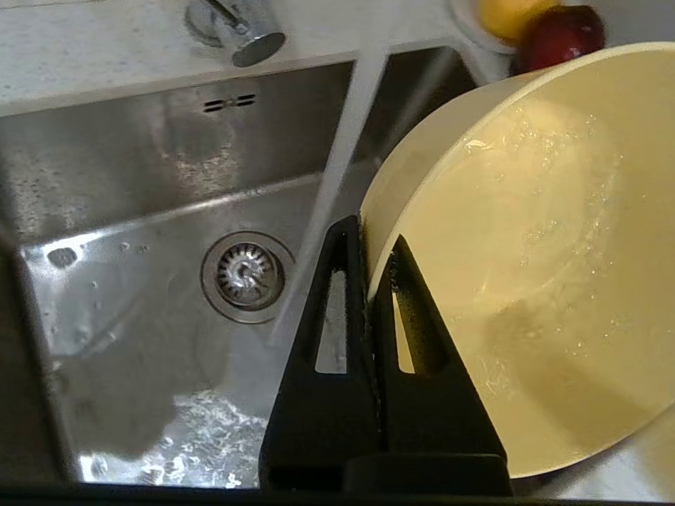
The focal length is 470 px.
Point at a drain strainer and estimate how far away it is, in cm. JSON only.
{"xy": [248, 263], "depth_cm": 57.2}
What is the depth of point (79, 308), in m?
0.511
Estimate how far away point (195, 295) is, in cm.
54.6
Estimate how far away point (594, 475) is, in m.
0.344
